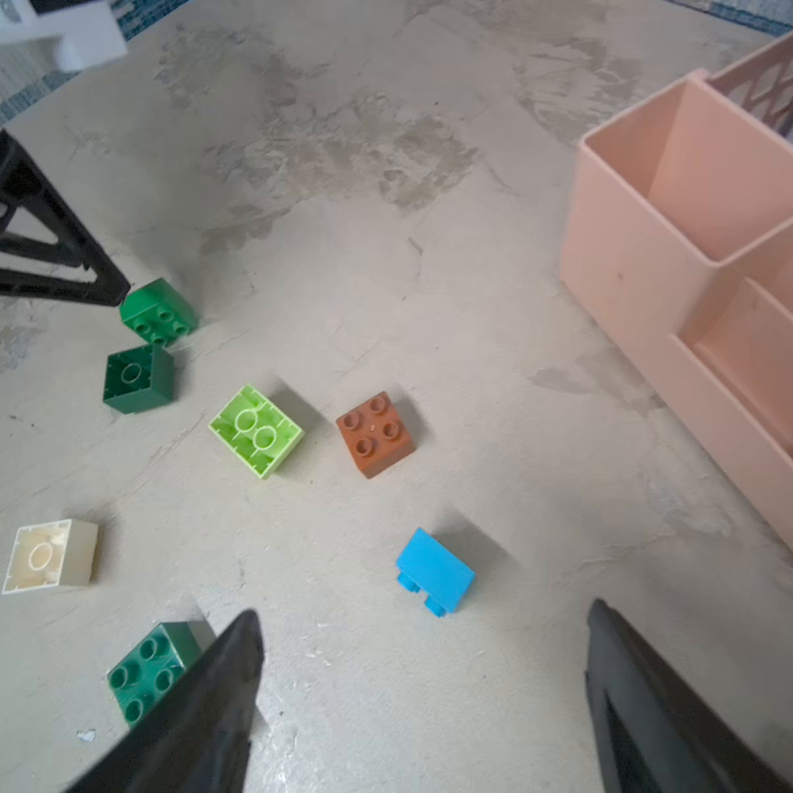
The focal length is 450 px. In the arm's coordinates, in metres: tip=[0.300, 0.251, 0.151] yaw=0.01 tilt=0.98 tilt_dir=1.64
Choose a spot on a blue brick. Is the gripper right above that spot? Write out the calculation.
Blue brick: at (430, 571)
Going straight down, the gripper lands at: (453, 656)
Error right in the picture ≈ -0.008 m
Error up in the picture ≈ 0.030 m
Picture right, in the arm's axes = (cos(yaw), sin(yaw)) = (cos(0.01), sin(0.01)) = (1.000, 0.010)
Picture up, in the arm's axes = (-sin(yaw), cos(yaw)) = (-0.010, 1.000)
Move = error right × picture right + error up × picture up = -0.008 × (1.000, 0.010) + 0.030 × (-0.010, 1.000) = (-0.008, 0.030) m
Target = tip + move = (0.300, 0.251) + (-0.008, 0.030) = (0.292, 0.281) m
Length of the move = √((-0.008)² + 0.030²) = 0.031 m
Lined up (within 0.02 m)? 0.031 ≥ 0.02, so no
